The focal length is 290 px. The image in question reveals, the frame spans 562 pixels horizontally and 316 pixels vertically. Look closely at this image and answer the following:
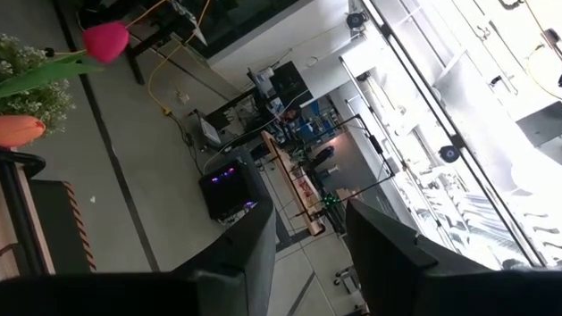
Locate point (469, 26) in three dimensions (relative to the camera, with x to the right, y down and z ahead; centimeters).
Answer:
(189.6, -132.6, 284.1)

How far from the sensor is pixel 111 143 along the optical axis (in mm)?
2167

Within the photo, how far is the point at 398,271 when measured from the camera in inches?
2.56

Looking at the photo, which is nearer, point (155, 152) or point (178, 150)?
point (155, 152)

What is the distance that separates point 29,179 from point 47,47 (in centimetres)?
194.9

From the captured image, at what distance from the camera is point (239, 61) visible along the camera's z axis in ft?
17.44

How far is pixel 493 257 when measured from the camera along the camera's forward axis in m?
3.88

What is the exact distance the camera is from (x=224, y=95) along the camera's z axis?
5.25 m

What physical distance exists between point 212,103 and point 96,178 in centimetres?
283.3

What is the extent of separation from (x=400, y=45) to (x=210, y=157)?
2365 millimetres

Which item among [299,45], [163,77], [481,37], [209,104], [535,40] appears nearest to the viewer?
[535,40]

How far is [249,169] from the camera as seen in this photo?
2993mm

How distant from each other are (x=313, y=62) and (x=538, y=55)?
11.612 feet

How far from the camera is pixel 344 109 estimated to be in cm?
507.0

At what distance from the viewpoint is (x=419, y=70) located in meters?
2.42

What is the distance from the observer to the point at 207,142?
11.254 ft

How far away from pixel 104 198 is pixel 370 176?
327.8 centimetres

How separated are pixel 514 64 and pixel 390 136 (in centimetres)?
241.2

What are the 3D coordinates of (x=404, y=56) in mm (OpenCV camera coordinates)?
(1071, -880, 2478)

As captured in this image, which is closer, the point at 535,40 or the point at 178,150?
the point at 535,40

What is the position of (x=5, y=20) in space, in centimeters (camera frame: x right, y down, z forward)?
(-173.4, -86.9, 186.2)

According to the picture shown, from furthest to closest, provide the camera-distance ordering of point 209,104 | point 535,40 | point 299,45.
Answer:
point 299,45, point 209,104, point 535,40
